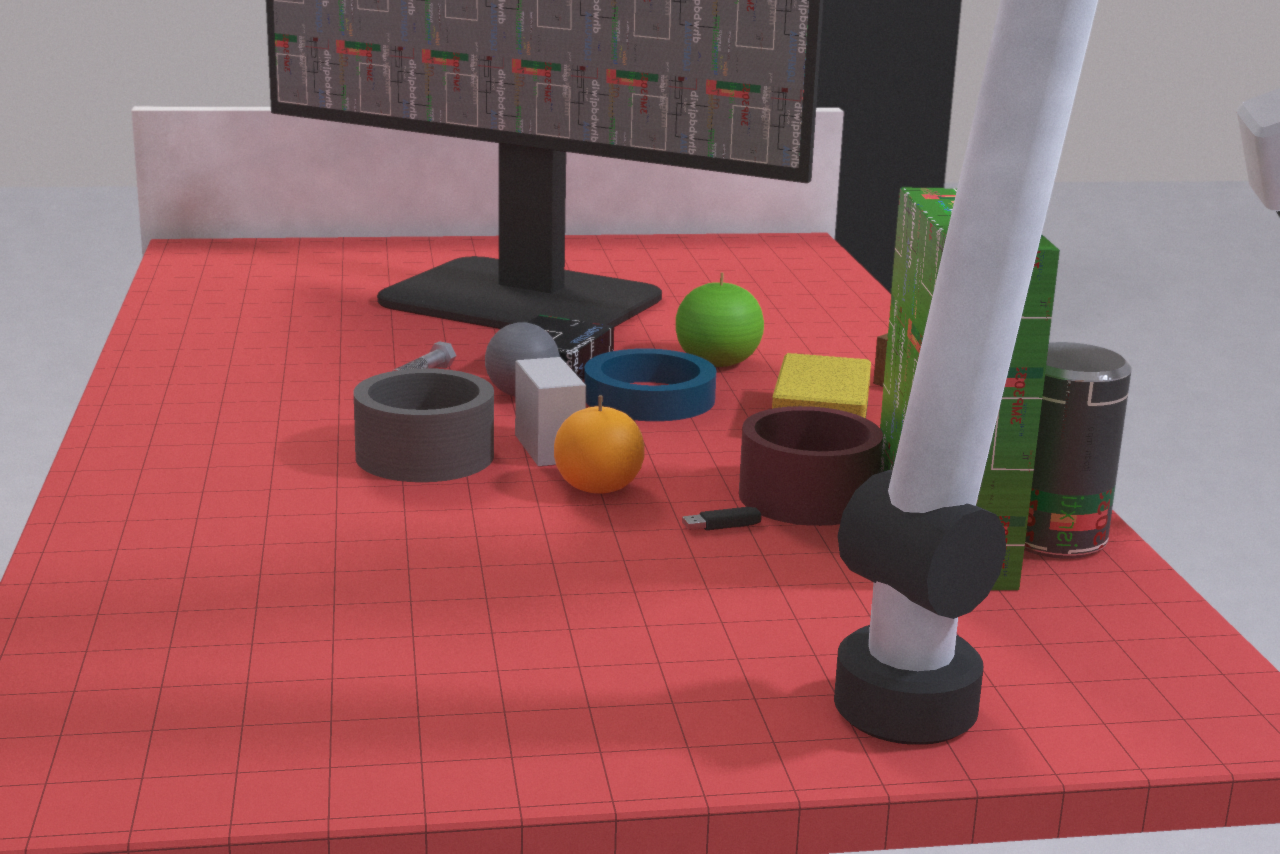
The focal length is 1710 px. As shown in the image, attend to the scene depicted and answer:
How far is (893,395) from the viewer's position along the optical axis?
3.580ft

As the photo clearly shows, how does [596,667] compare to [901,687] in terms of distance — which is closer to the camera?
[901,687]

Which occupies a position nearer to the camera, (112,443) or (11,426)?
(112,443)

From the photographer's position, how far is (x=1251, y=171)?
99.4 centimetres

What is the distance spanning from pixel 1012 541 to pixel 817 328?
521 mm

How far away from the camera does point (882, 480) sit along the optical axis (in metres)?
0.85

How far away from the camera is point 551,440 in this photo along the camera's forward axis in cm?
117.1

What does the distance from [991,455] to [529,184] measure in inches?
25.67

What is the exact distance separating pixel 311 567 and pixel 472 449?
0.17 meters

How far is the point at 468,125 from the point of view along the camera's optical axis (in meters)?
1.51

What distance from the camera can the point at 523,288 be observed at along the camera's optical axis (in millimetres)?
1549

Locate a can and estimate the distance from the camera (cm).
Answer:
[1077,450], 103.0 cm

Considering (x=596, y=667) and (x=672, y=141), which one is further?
(x=672, y=141)

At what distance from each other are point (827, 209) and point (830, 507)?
78.9 centimetres

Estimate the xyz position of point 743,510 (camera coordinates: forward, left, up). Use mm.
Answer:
(1093, -66, -53)

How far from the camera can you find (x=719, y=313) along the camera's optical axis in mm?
1351

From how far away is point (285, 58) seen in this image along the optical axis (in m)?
1.58

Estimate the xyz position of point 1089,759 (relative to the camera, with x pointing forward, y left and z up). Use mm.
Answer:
(839, -220, -163)
